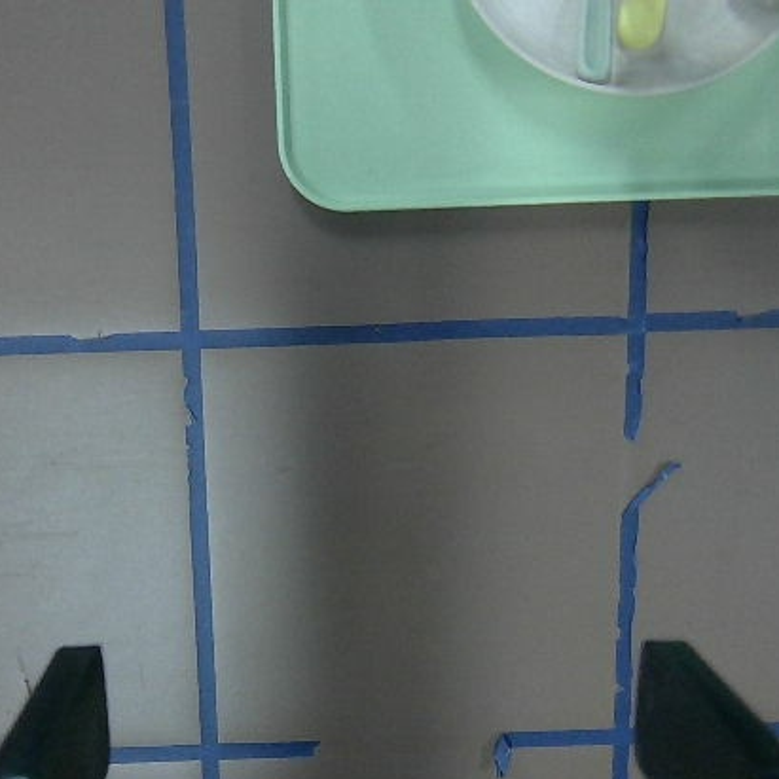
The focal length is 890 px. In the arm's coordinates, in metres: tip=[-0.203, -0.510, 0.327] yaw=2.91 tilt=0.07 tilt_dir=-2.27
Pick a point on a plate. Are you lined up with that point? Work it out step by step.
Plate: at (569, 38)
Going straight down, the gripper lands at: (320, 438)
Gap right in the image ≈ 0.132 m
Gap up in the image ≈ 0.205 m
Image right, in the arm's axes = (cos(yaw), sin(yaw)) = (cos(2.91), sin(2.91)) = (-0.973, 0.230)
Image up, in the arm's axes = (-sin(yaw), cos(yaw)) = (-0.230, -0.973)
Move = gap right × image right + gap up × image up = 0.132 × (-0.973, 0.230) + 0.205 × (-0.230, -0.973) = (-0.176, -0.169) m
Goal = tip + move = (-0.203, -0.510) + (-0.176, -0.169) = (-0.379, -0.679) m
Distance to move = √((-0.176)² + (-0.169)²) = 0.244 m
Lined up (within 0.02 m)? 0.244 ≥ 0.02, so no
